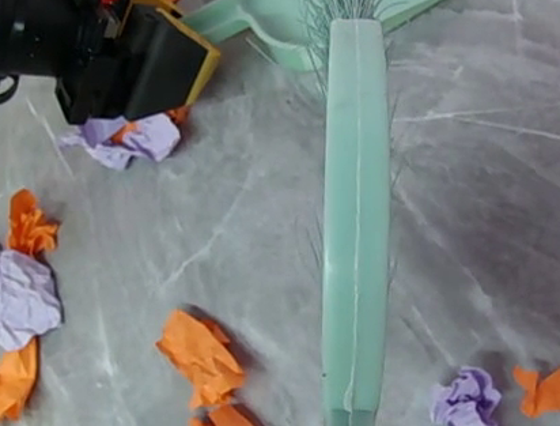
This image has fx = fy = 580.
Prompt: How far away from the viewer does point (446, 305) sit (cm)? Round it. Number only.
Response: 26

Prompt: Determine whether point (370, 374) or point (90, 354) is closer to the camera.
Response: point (370, 374)

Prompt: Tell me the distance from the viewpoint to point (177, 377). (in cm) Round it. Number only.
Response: 31

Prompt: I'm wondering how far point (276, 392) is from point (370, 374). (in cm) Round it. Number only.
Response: 21

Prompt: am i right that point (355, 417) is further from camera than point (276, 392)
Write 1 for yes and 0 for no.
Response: 0

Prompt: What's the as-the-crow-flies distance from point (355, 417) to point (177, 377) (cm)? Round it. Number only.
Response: 25

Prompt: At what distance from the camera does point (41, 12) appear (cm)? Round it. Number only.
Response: 26

